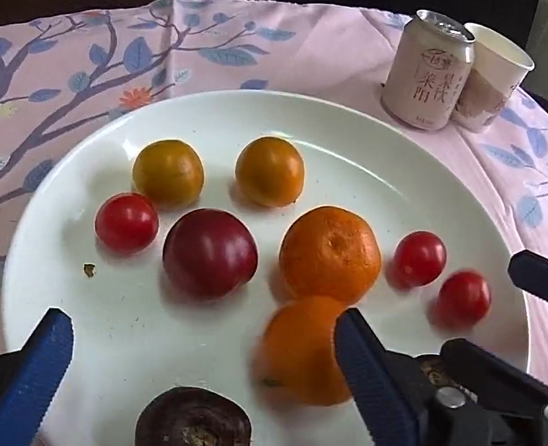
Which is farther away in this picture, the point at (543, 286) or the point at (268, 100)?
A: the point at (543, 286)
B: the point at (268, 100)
B: the point at (268, 100)
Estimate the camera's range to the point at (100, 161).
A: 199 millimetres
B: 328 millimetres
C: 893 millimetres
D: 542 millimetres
A: 199 millimetres
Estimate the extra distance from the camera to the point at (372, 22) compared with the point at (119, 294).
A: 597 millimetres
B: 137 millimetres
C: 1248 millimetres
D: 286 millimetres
D: 286 millimetres
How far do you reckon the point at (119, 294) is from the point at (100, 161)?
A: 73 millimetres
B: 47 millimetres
A: 73 millimetres
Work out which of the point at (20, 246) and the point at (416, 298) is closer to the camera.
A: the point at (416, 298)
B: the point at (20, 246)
B: the point at (20, 246)
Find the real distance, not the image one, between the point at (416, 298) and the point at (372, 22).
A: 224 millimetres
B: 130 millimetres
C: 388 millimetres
C: 388 millimetres
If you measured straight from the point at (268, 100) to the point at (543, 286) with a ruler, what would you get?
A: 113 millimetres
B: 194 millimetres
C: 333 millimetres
B: 194 millimetres
